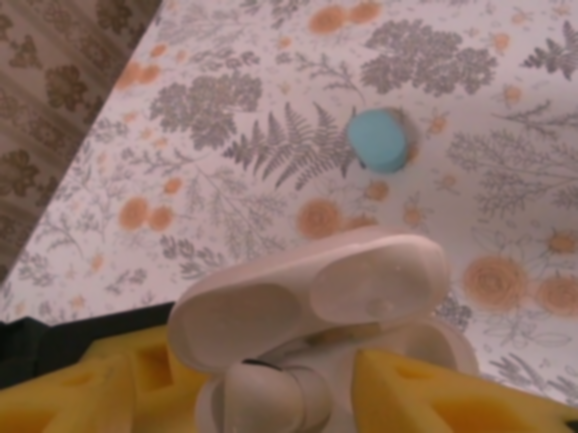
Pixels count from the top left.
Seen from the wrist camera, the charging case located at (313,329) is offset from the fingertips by 0.6 inches to the right.
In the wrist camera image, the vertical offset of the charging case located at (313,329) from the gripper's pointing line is 0.2 inches up.
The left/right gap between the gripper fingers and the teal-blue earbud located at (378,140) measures 4.8 inches to the right.
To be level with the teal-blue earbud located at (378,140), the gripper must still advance 12.2 inches.
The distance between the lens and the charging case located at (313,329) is 3.8 inches.
